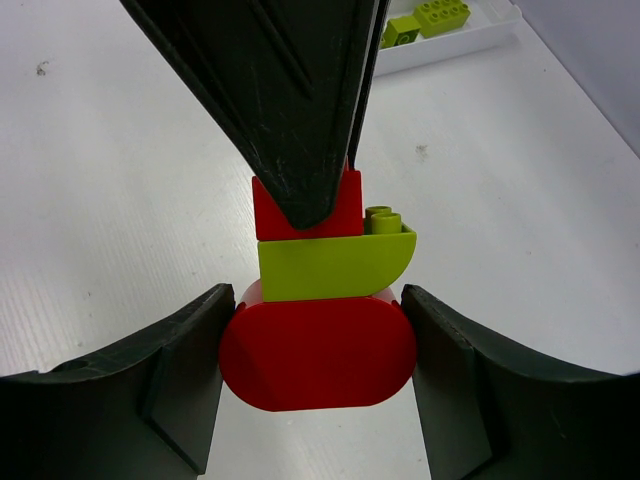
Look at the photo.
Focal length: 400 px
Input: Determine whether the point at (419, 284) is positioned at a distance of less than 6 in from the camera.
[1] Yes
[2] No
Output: [2] No
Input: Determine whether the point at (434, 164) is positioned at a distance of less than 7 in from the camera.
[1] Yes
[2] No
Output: [2] No
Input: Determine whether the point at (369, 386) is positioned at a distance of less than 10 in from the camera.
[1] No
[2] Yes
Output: [2] Yes
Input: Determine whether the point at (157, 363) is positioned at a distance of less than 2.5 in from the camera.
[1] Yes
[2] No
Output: [2] No
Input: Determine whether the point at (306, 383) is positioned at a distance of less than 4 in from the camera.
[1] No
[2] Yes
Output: [1] No
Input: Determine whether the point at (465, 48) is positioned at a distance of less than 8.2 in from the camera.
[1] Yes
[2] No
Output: [2] No
